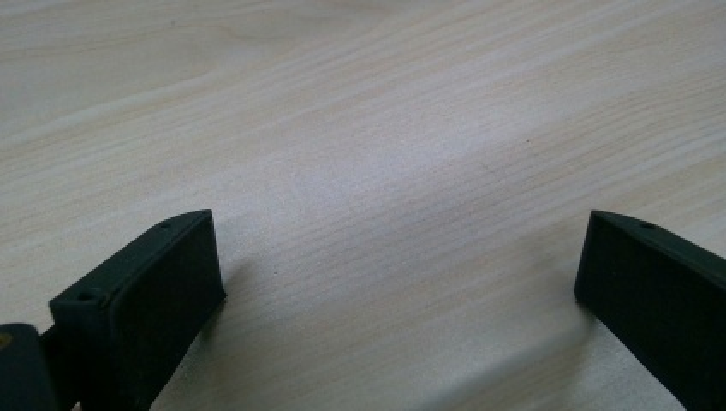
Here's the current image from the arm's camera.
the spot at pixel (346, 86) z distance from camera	12.9 centimetres
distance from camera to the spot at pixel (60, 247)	10.4 centimetres
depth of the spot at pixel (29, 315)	9.5 centimetres
